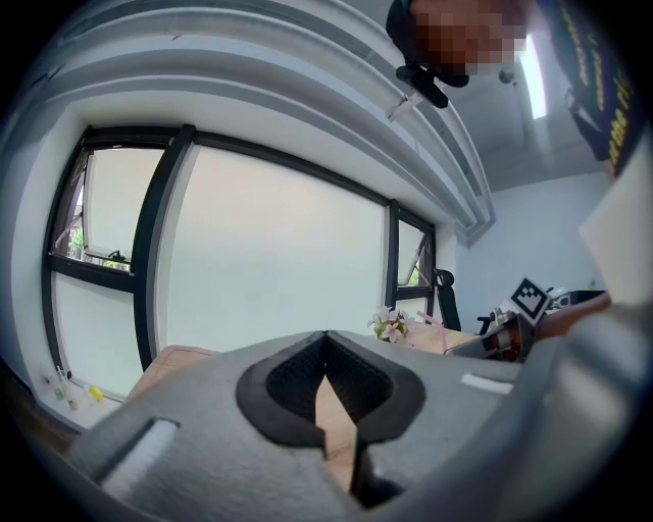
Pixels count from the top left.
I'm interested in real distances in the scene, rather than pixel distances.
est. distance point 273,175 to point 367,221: 32.0 in
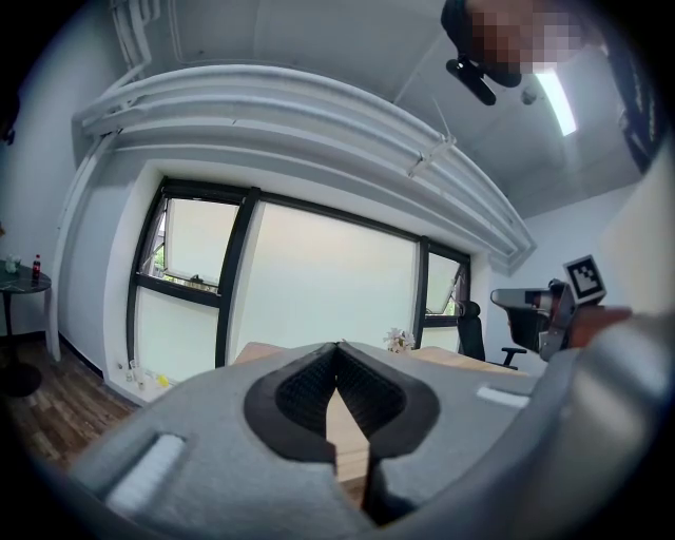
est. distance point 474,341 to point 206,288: 88.6 in
